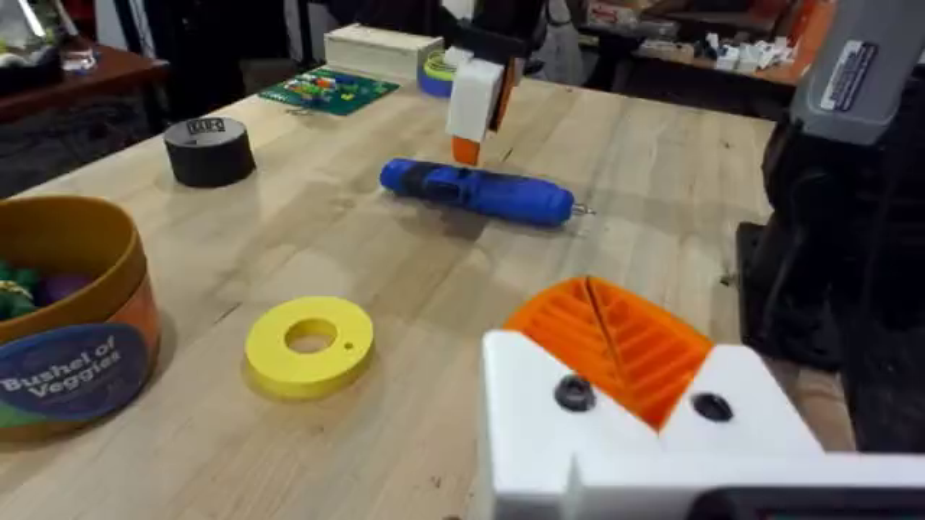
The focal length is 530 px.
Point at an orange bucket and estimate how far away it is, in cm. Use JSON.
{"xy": [80, 360], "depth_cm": 29.0}
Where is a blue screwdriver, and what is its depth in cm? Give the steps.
Pixel: (477, 191)
Edge pixels: (379, 177), (587, 210)
Apparent size = √((587 − 379)² + (210 − 177)²) = 211 px
Actual size ≈ 23.0 cm
Distance from the camera = focal length × actual size ÷ apparent size = 530 × 23.0 ÷ 211 = 57.8 cm
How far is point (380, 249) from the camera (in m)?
0.495
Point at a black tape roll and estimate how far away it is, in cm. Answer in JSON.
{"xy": [207, 149], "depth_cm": 55.4}
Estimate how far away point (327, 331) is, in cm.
39.2
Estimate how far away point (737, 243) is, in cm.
53.1
